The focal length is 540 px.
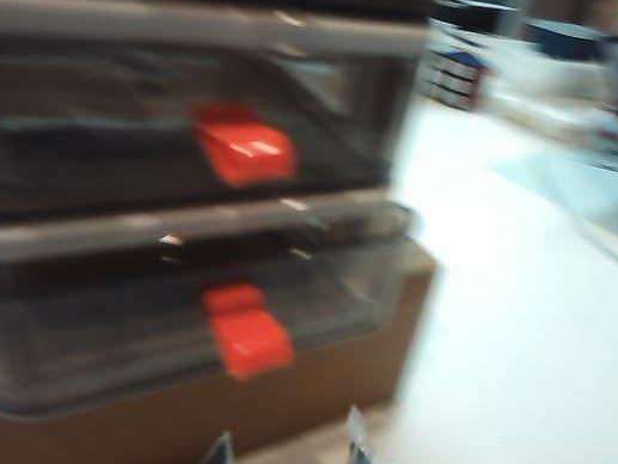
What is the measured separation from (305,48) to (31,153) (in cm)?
7.6

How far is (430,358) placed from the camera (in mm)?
328

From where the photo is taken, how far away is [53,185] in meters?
0.143

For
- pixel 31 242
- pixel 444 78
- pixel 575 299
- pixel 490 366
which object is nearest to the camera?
pixel 31 242

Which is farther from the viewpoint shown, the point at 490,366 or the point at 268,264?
the point at 490,366

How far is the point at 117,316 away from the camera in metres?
0.164

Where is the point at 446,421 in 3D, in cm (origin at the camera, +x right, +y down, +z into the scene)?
(7.4, 10.3, 28.8)

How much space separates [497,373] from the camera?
1.070ft

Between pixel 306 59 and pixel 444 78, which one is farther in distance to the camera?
pixel 444 78

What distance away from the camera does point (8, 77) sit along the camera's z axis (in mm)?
128

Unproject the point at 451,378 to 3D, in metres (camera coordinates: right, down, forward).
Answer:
(0.084, 0.087, 0.316)

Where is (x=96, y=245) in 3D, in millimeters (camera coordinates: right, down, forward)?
(-55, 4, 147)

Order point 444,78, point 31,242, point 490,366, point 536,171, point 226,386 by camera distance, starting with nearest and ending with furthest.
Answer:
point 31,242
point 226,386
point 490,366
point 536,171
point 444,78

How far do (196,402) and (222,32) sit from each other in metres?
0.149

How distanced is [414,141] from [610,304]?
29.3cm

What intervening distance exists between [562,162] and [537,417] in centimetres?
45.1

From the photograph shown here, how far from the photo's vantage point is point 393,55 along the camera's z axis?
0.559ft

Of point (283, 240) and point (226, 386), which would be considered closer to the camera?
point (283, 240)

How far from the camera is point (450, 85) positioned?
753 millimetres

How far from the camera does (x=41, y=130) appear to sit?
13.7cm

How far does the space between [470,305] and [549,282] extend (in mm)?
90

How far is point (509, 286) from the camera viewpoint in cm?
40.9

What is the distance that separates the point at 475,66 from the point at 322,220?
24.61 inches
